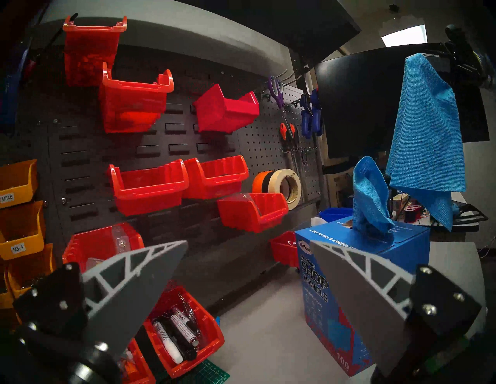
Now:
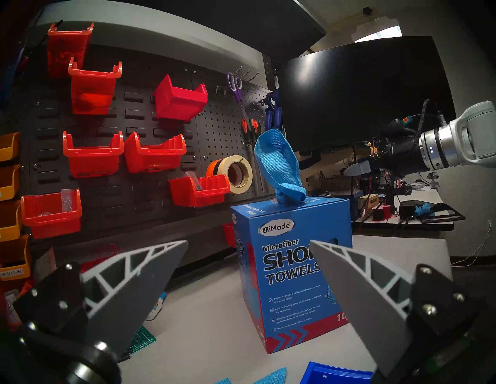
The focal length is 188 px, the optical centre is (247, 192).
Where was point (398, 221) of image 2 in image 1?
[429, 223]
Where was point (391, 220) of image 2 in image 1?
[422, 222]
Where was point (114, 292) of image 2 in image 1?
on the gripper
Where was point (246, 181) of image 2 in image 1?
[295, 196]
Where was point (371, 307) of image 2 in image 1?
on the gripper
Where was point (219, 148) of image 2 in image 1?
[260, 158]
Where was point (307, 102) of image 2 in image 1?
[350, 106]
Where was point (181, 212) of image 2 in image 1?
[228, 232]
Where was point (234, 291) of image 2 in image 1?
[290, 312]
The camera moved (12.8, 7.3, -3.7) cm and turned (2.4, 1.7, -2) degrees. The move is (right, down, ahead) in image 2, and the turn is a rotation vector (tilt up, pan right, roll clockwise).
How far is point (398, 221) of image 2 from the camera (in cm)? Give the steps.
In image 1: (429, 223)
Lens distortion: too large to triangulate
Depth by eye ≈ 82.9 cm
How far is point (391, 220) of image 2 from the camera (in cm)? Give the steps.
In image 1: (422, 222)
Lens distortion: too large to triangulate
Depth by eye ≈ 86.7 cm
